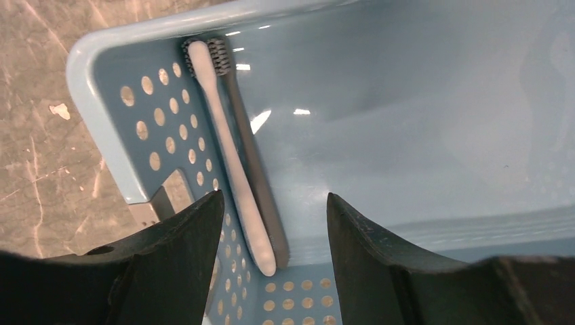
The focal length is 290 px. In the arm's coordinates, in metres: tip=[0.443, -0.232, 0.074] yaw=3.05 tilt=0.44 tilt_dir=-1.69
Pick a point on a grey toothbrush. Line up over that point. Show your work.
Grey toothbrush: at (249, 151)
Going straight down, the gripper lands at: (277, 154)
Gap right in the picture: about -0.017 m
Gap up in the picture: about 0.004 m
Picture right, in the arm's axes = (cos(yaw), sin(yaw)) = (cos(3.05), sin(3.05)) = (-0.996, 0.091)
Picture up, in the arm's axes = (-sin(yaw), cos(yaw)) = (-0.091, -0.996)
Move = gap right * picture right + gap up * picture up = -0.017 * (-0.996, 0.091) + 0.004 * (-0.091, -0.996) = (0.017, -0.006) m
Goal = tip + move = (0.443, -0.232) + (0.017, -0.006) = (0.460, -0.238) m
Length of the move = sqrt(0.017^2 + (-0.006)^2) = 0.018 m
Lined up before moving (within 0.02 m)? 0.018 < 0.02, so yes
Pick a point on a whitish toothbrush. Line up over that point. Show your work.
Whitish toothbrush: at (227, 156)
Going straight down, the gripper lands at: (277, 154)
Gap right in the picture: about -0.031 m
Gap up in the picture: about 0.006 m
Picture right, in the arm's axes = (cos(yaw), sin(yaw)) = (cos(3.05), sin(3.05)) = (-0.996, 0.091)
Picture up, in the arm's axes = (-sin(yaw), cos(yaw)) = (-0.091, -0.996)
Move = gap right * picture right + gap up * picture up = -0.031 * (-0.996, 0.091) + 0.006 * (-0.091, -0.996) = (0.030, -0.009) m
Goal = tip + move = (0.443, -0.232) + (0.030, -0.009) = (0.473, -0.241) m
Length of the move = sqrt(0.030^2 + (-0.009)^2) = 0.031 m
Lined up before moving (within 0.02 m)? 0.031 >= 0.02, so no
